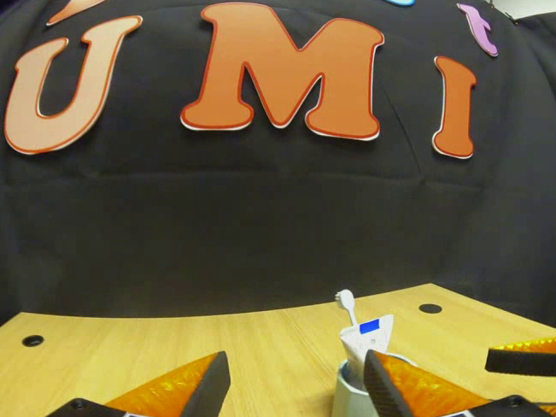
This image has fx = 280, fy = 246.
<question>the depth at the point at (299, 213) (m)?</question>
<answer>0.531 m.</answer>
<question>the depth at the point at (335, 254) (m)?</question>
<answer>0.571 m.</answer>
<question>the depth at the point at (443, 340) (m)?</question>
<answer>0.373 m.</answer>
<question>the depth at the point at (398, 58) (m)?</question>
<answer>0.510 m.</answer>
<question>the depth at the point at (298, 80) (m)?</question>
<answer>0.473 m.</answer>
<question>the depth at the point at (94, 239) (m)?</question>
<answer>0.426 m.</answer>
